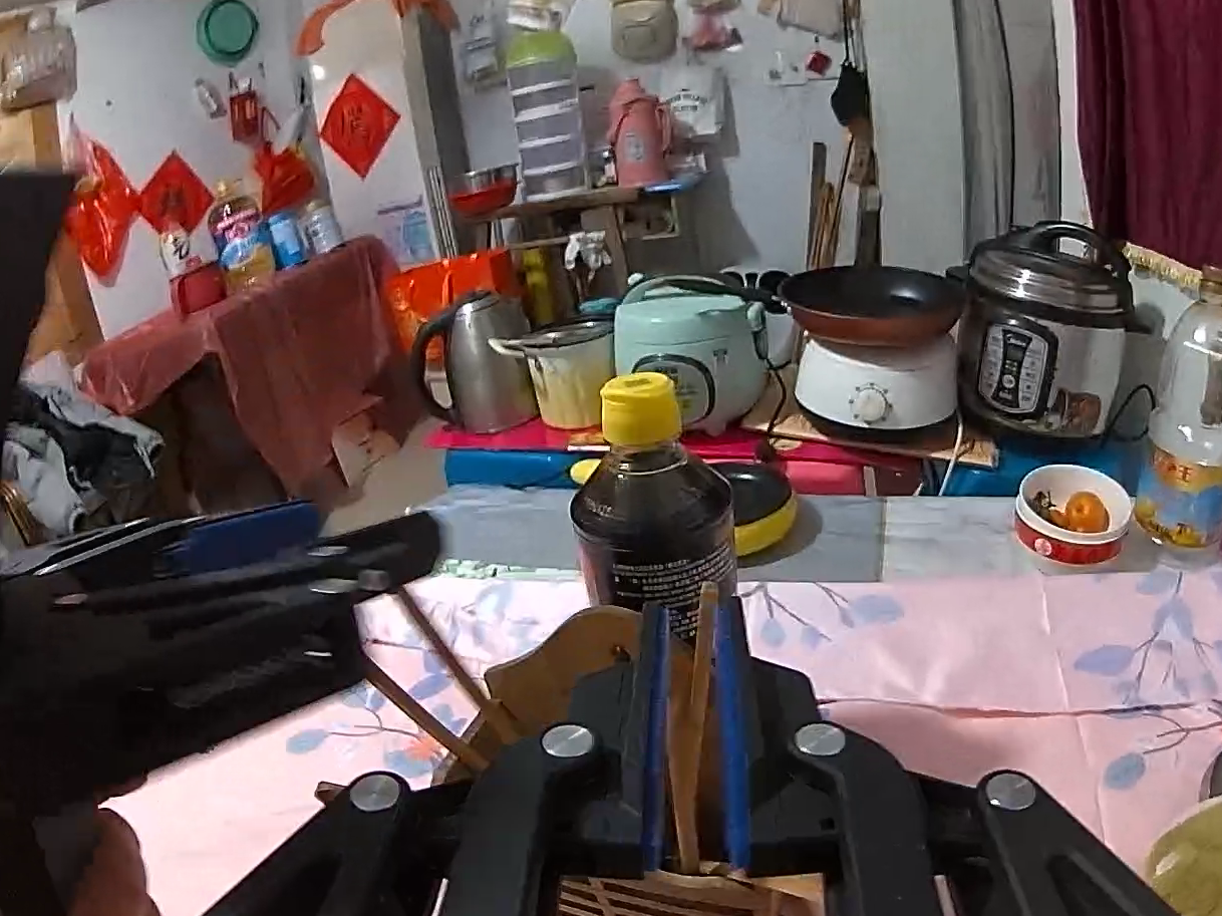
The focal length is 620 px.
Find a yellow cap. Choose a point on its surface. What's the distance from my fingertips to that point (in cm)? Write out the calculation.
Where the fingertips would meet: pixel (693, 633), depth ≈ 12.9 cm
Yellow cap: pixel (639, 403), depth ≈ 25.8 cm
Ahead = object depth - fingertip depth = 25.8 - 12.9 = 12.9 cm
Right of the fingertips ≈ -2.2 cm
Down from the fingertips ≈ -6.1 cm
Total distance = √(ahead² + right² + down²) = √(12.9² + (-2.2)² + (-6.1)²) = 14.4 cm
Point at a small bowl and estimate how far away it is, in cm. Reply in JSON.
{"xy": [1051, 543], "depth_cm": 48.1}
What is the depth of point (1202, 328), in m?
0.43
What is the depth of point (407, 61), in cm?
177.3
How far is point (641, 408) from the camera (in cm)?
25.9
